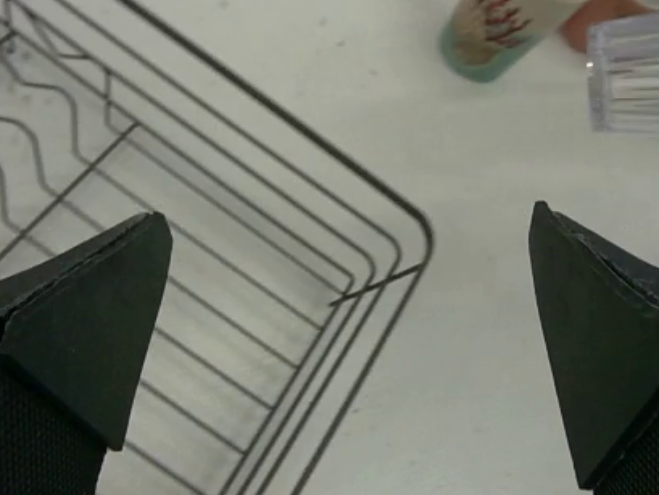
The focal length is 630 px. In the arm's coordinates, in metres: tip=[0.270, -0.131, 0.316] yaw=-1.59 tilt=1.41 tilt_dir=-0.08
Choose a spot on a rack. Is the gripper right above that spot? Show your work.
Rack: pixel (71, 116)
Going straight down, the gripper lands at: (191, 436)
Gap right in the picture ≈ -0.117 m
Gap up in the picture ≈ 0.206 m
Picture right, in the arm's axes = (cos(yaw), sin(yaw)) = (cos(-1.59), sin(-1.59)) = (-0.019, -1.000)
Picture up, in the arm's axes = (-sin(yaw), cos(yaw)) = (1.000, -0.019)
Move = gap right * picture right + gap up * picture up = -0.117 * (-0.019, -1.000) + 0.206 * (1.000, -0.019) = (0.208, 0.113) m
New position = tip + move = (0.270, -0.131) + (0.208, 0.113) = (0.478, -0.018) m
Length of the move = sqrt(0.208^2 + 0.113^2) = 0.237 m
Lined up (within 0.02 m)? 0.237 >= 0.02, so no
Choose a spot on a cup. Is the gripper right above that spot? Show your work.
Cup: pixel (534, 4)
Going straight down, the gripper lands at: (191, 436)
Gap right in the picture ≈ 0.207 m
Gap up in the picture ≈ 0.314 m
Picture right, in the arm's axes = (cos(yaw), sin(yaw)) = (cos(-1.59), sin(-1.59)) = (-0.019, -1.000)
Picture up, in the arm's axes = (-sin(yaw), cos(yaw)) = (1.000, -0.019)
Move = gap right * picture right + gap up * picture up = 0.207 * (-0.019, -1.000) + 0.314 * (1.000, -0.019) = (0.310, -0.213) m
New position = tip + move = (0.270, -0.131) + (0.310, -0.213) = (0.580, -0.344) m
Length of the move = sqrt(0.310^2 + (-0.213)^2) = 0.376 m
Lined up (within 0.02 m)? 0.376 >= 0.02, so no
